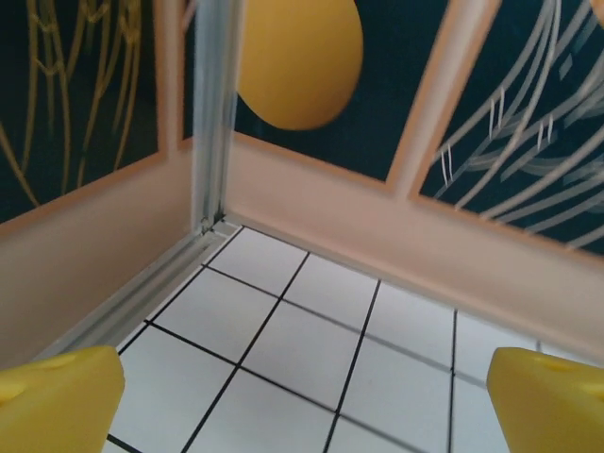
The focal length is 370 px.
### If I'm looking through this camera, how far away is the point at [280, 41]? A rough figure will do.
Depth: 43 cm.

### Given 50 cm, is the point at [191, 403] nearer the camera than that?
yes

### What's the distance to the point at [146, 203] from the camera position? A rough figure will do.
I'd estimate 43 cm.

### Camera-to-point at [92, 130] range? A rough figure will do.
Its depth is about 33 cm.

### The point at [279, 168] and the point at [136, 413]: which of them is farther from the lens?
The point at [279, 168], I'd say.

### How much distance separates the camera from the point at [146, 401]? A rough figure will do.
Maybe 31 cm.

